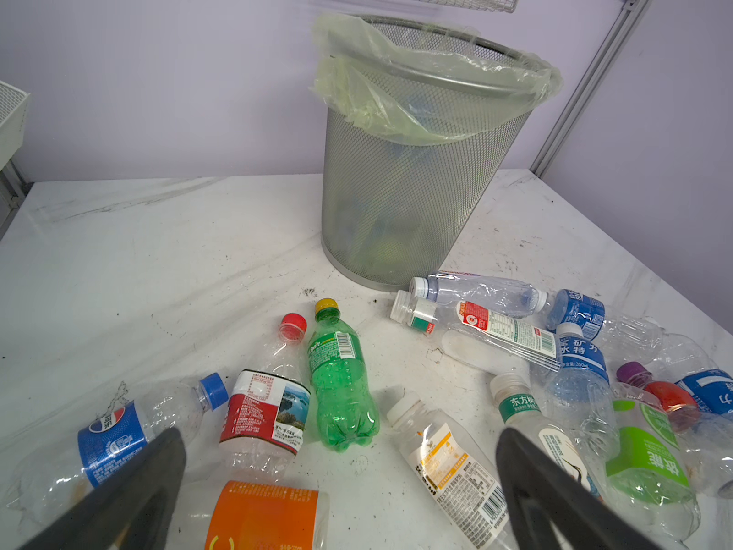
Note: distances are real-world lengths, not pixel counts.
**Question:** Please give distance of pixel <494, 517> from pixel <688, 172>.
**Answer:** 0.763 m

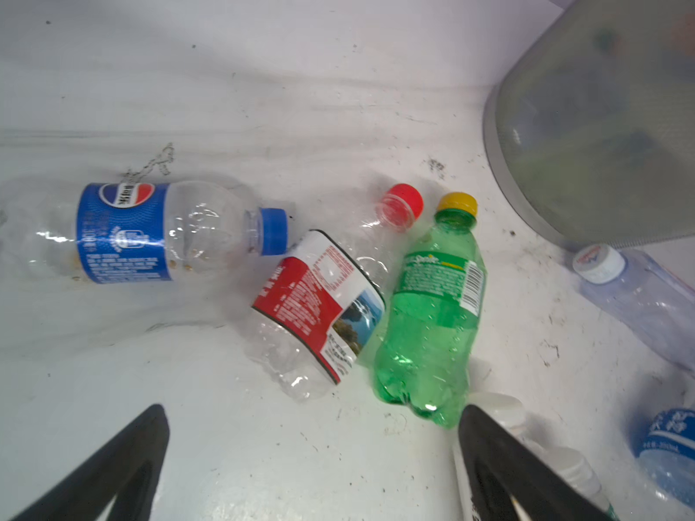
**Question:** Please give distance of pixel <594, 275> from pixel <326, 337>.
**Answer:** 0.261 m

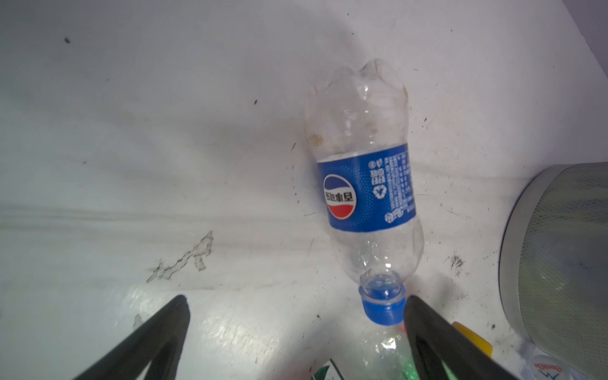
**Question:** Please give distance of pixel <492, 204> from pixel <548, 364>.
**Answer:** 0.179 m

